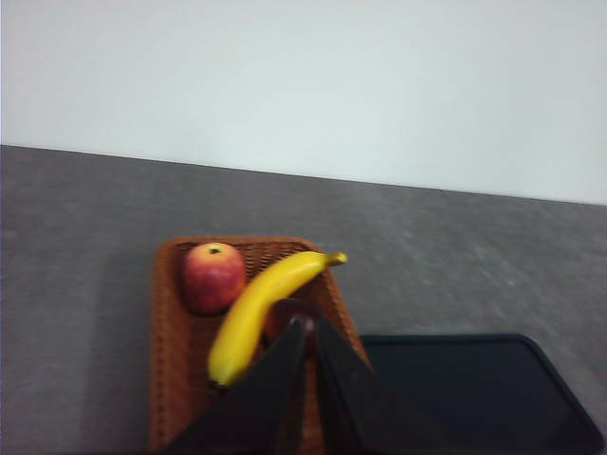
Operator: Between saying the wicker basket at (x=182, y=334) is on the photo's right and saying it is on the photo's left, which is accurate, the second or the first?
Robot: the second
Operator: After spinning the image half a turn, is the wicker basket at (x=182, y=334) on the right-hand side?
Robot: yes
